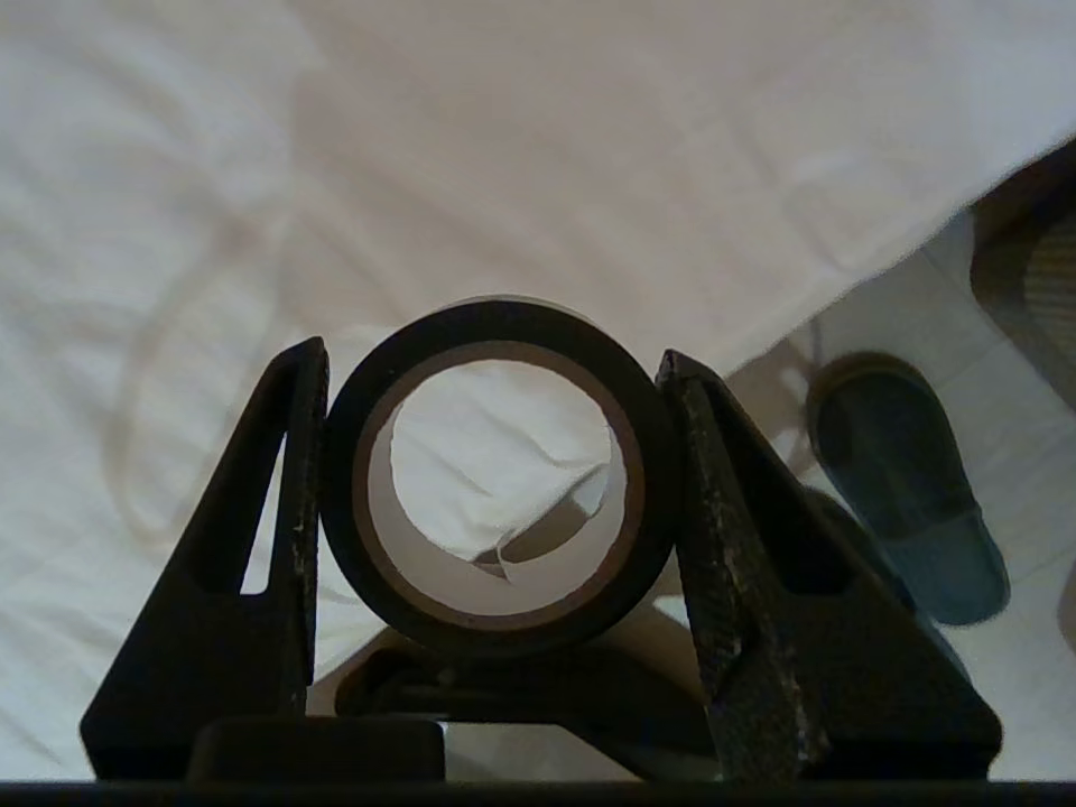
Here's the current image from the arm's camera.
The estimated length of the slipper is 0.256 metres.
